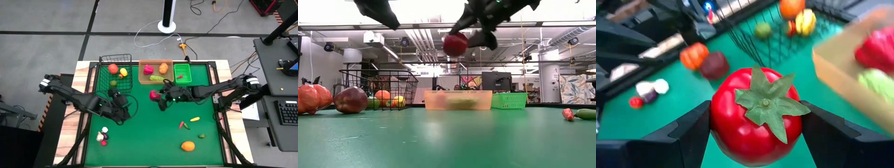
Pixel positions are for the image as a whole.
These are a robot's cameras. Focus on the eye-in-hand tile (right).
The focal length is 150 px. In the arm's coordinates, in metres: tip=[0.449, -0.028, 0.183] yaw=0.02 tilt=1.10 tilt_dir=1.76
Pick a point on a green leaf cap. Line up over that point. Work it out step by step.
Green leaf cap: pixel (756, 117)
Spot straight below the gripper: (758, 108)
Error right in the picture ≈ 0.003 m
Error up in the picture ≈ -0.017 m
Picture right, in the arm's axes = (cos(yaw), sin(yaw)) = (cos(0.02), sin(0.02)) = (1.000, 0.020)
Picture up, in the arm's axes = (-sin(yaw), cos(yaw)) = (-0.020, 1.000)
Move = error right × picture right + error up × picture up = 0.003 × (1.000, 0.020) + (-0.017) × (-0.020, 1.000) = (0.003, -0.017) m
Target = tip + move = (0.449, -0.028) + (0.003, -0.017) = (0.452, -0.045) m
Distance to move = √(0.003² + (-0.017)²) = 0.017 m
Lined up before moving (within 0.02 m)? 0.017 < 0.02, so yes
